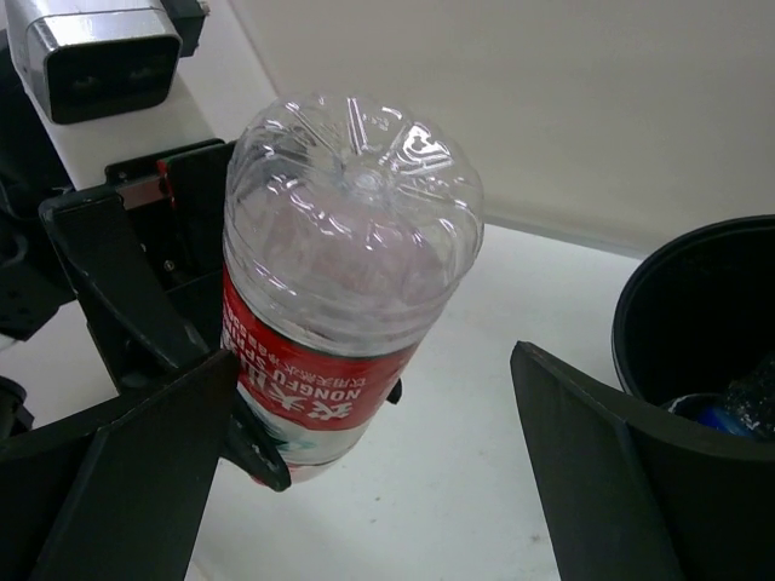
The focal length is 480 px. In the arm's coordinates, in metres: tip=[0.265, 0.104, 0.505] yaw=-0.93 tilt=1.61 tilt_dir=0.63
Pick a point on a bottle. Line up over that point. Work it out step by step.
Bottle: at (354, 229)
Spot straight below the gripper: (373, 355)
Gap right in the image ≈ 0.016 m (measured parallel to the ground, though from here the point appears left of the landing spot)
Gap up in the image ≈ -0.009 m (measured parallel to the ground, though from here the point appears above the landing spot)
Image right, in the arm's axes = (cos(yaw), sin(yaw)) = (cos(-0.93), sin(-0.93)) = (0.598, -0.802)
Image up, in the arm's axes = (-sin(yaw), cos(yaw)) = (0.802, 0.598)
Move = gap right × image right + gap up × image up = 0.016 × (0.598, -0.802) + (-0.009) × (0.802, 0.598) = (0.002, -0.018) m
Goal = tip + move = (0.265, 0.104) + (0.002, -0.018) = (0.267, 0.086) m
Length of the move = √(0.002² + (-0.018)²) = 0.018 m
Already lined up (within 0.02 m)? 0.018 < 0.02, so yes
